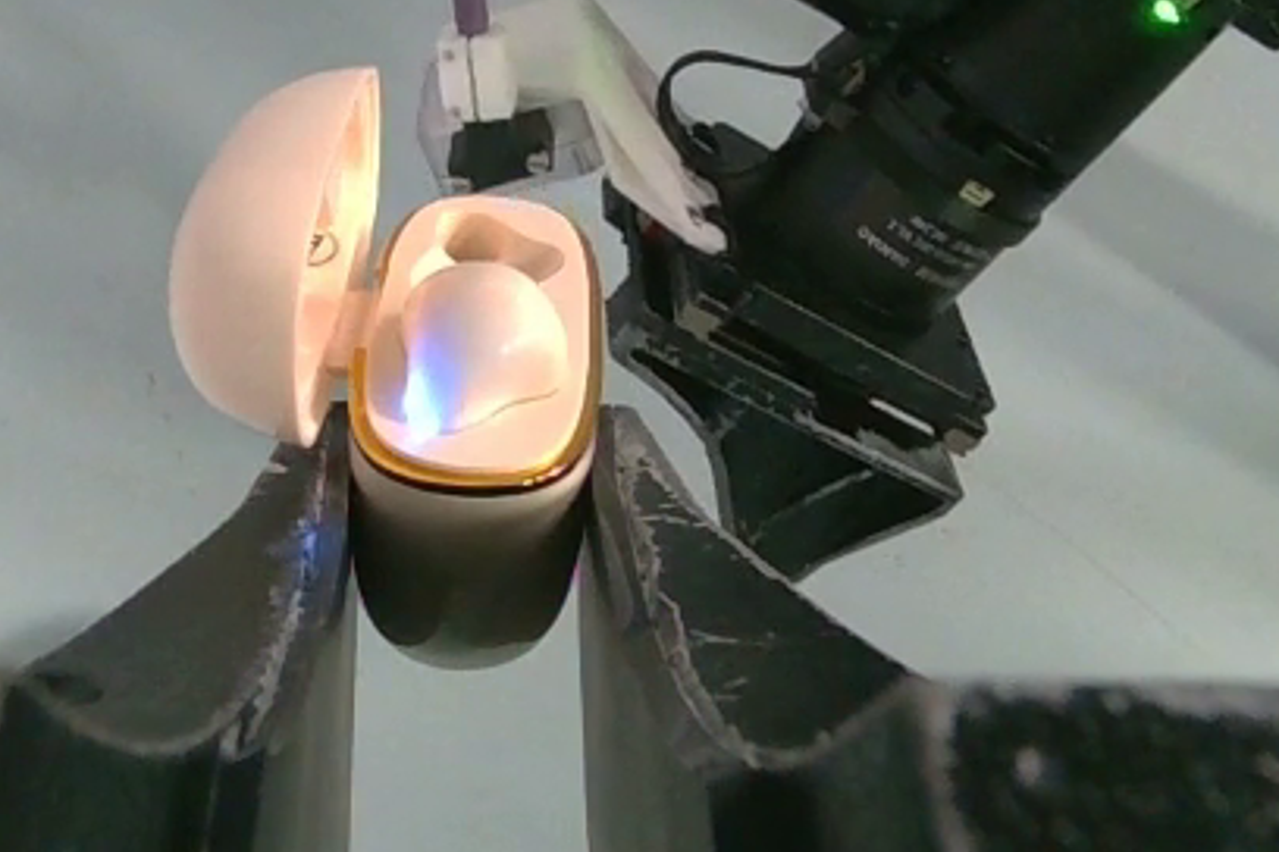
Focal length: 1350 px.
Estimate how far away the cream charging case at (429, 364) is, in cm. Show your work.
Real size: about 5.0 cm
Opposite edges: (245, 120), (574, 556)
Size in pixels = sqrt((574 - 245)^2 + (556 - 120)^2) = 546 px
Distance = focal length * real size / size in pixels = 1350 * 5.0 / 546 = 12.4 cm
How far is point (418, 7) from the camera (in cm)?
60.7
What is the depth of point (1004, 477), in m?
0.498
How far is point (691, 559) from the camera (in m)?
0.100
